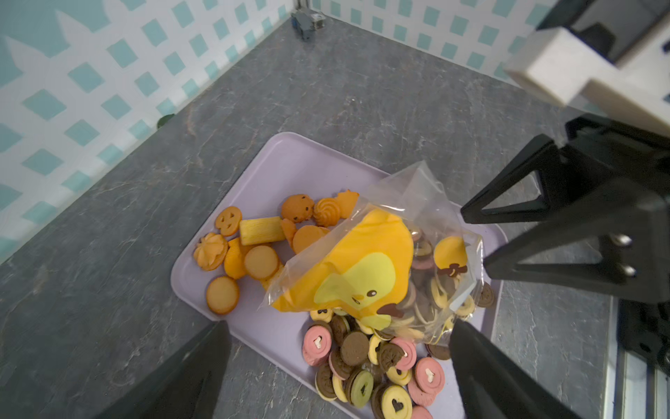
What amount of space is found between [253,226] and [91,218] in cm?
25.1

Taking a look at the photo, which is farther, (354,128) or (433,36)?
(433,36)

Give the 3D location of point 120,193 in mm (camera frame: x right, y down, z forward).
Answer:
(-334, -14, 359)

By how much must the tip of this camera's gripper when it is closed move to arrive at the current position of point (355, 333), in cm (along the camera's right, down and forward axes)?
(1.8, 7.5, 14.6)

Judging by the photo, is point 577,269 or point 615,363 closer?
point 577,269

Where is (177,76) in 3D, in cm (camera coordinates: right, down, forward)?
(-30.5, -22.4, 44.5)

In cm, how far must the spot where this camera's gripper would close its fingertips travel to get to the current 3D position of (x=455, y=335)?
4.7

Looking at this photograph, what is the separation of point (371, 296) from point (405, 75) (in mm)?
447

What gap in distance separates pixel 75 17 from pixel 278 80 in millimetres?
278

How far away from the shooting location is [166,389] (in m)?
0.064

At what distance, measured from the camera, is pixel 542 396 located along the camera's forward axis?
0.061 m

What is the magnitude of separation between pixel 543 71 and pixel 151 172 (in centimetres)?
47.6

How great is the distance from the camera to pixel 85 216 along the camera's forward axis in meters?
0.342

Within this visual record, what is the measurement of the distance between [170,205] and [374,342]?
13.23 inches

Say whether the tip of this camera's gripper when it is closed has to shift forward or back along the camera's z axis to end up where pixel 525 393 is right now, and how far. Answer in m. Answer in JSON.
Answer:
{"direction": "back", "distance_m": 0.033}

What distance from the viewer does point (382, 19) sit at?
1.791ft

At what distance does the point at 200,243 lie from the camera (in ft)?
1.010

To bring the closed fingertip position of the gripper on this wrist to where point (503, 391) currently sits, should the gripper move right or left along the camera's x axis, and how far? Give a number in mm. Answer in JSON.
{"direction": "right", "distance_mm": 48}

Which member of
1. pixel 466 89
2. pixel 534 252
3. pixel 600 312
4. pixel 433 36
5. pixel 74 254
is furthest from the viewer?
pixel 433 36

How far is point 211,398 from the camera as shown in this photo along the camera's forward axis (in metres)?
0.087

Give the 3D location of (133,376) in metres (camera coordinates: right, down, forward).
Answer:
(-0.229, 0.181, 0.262)

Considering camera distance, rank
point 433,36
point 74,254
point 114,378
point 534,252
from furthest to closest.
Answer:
point 433,36
point 74,254
point 114,378
point 534,252

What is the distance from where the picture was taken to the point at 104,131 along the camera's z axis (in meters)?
0.385

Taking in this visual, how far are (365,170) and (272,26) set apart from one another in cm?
46.8

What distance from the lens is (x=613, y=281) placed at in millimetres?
134

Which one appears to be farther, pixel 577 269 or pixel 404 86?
pixel 404 86

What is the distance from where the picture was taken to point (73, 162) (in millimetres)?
367
